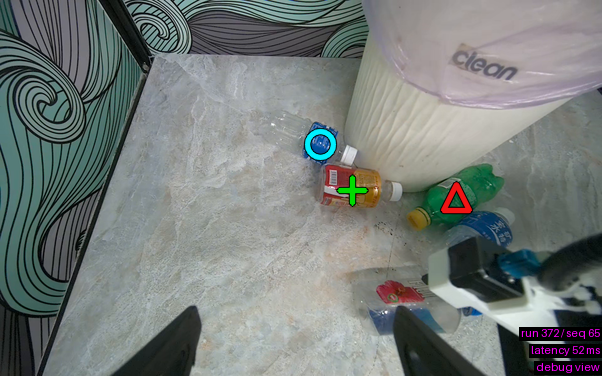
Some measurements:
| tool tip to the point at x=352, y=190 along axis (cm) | 23.0 |
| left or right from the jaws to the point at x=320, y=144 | right |
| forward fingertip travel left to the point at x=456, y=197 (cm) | 22.3 |
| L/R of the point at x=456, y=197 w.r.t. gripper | right |
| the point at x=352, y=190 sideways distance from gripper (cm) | 9.0 right |
